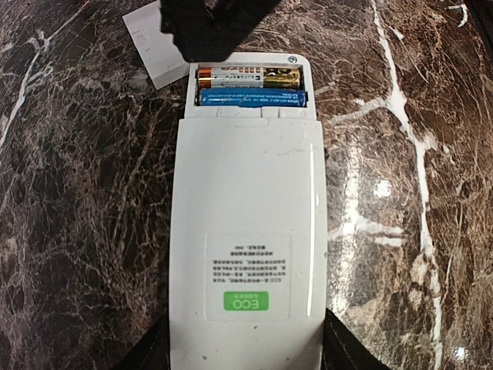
Estimate how far from the lens the blue battery is. No need to be exact.

10 cm

how long is the blue battery
No need to be exact.

4 cm

